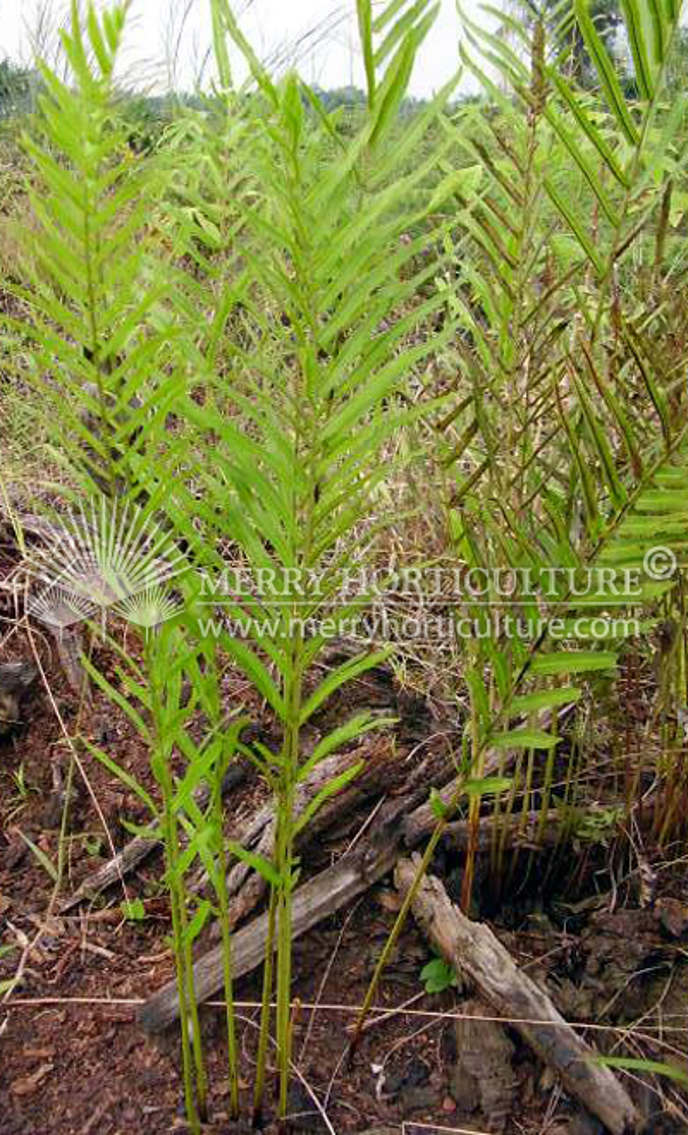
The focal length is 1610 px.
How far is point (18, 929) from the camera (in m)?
2.695
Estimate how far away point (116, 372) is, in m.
1.909
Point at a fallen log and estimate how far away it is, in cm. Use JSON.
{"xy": [305, 914], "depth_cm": 258.6}
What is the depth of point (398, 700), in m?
3.028
